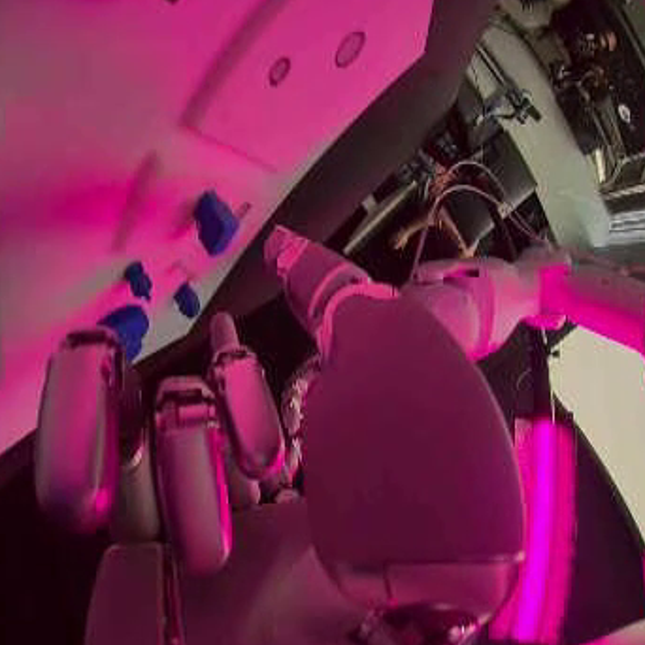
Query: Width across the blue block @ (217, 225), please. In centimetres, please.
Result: Approximately 2.3 centimetres
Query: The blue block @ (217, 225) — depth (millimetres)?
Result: Approximately 135 millimetres
